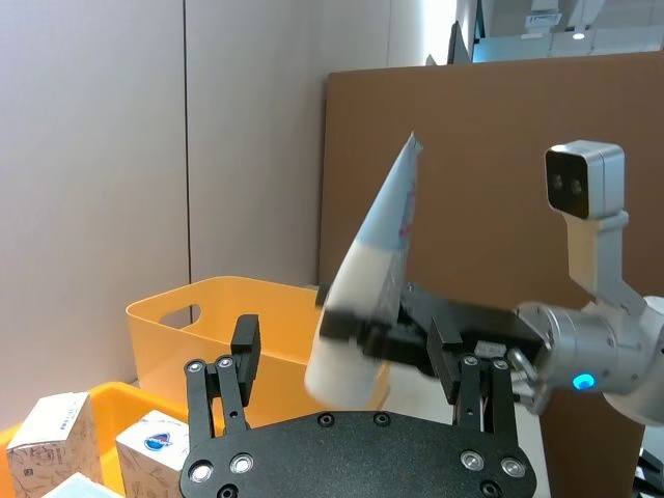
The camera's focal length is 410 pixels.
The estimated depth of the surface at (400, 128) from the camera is 88.4 cm.
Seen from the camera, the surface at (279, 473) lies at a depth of 12.0 cm.
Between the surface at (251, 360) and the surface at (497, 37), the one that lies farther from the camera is the surface at (497, 37).
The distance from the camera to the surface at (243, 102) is 68.2 cm.
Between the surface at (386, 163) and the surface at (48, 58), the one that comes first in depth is the surface at (48, 58).
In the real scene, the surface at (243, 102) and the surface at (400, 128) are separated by 36.1 cm, point to point.
